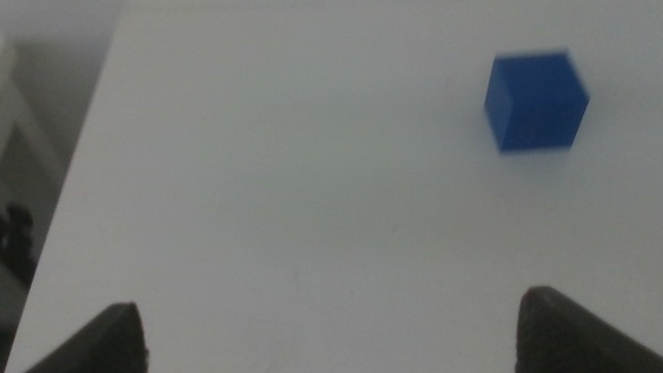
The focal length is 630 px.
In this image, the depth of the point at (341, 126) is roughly 47.8 centimetres.
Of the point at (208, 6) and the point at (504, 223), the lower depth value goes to the point at (504, 223).
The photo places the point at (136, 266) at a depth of 40.5 centimetres.
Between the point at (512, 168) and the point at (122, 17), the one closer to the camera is the point at (512, 168).
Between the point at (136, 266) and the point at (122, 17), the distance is 28.8 centimetres.
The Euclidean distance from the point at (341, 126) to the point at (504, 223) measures 14.2 centimetres.
